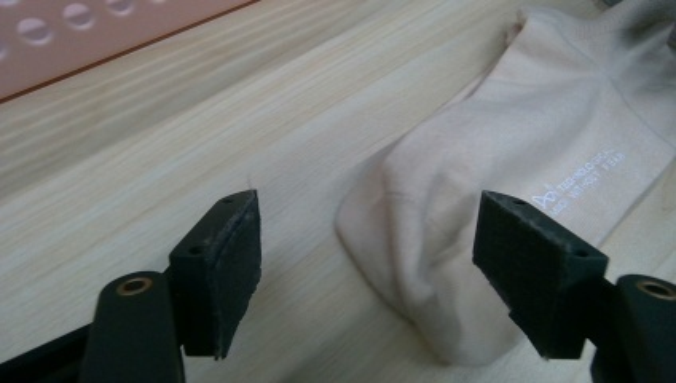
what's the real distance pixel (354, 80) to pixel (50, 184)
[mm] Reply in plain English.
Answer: Around 124 mm, point to point.
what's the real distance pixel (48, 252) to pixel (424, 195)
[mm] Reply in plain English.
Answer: Around 123 mm, point to point.
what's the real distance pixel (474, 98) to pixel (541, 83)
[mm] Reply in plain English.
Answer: Around 34 mm, point to point.
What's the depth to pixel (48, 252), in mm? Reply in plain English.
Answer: Close to 112 mm.
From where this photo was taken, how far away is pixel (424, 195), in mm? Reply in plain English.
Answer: Roughly 106 mm.
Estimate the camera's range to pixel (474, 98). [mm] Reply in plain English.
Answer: Roughly 154 mm from the viewpoint.
